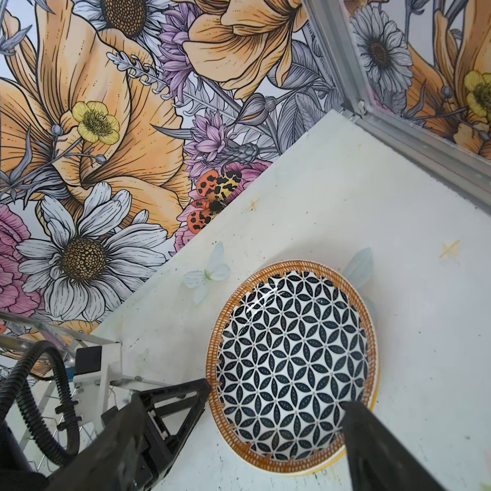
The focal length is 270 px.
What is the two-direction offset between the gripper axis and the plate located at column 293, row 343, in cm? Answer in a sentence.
The in-plane displacement from the gripper axis to the plate located at column 293, row 343 amounts to 6 centimeters right and 14 centimeters down.
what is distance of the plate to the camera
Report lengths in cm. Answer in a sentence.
The distance from the camera to the plate is 32 centimeters.
